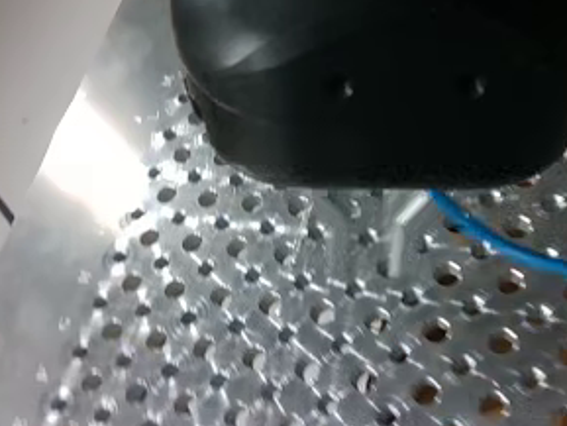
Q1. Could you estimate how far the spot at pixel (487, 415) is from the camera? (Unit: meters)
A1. 0.176 m.

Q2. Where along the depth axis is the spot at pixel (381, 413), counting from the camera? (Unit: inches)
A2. 7.3 in.

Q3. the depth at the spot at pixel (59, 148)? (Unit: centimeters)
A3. 28.7 cm.

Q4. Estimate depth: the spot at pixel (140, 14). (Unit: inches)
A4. 12.4 in.

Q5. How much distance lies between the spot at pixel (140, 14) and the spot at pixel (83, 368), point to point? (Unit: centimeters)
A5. 18.1 cm.

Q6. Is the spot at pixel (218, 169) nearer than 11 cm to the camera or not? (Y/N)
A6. N.

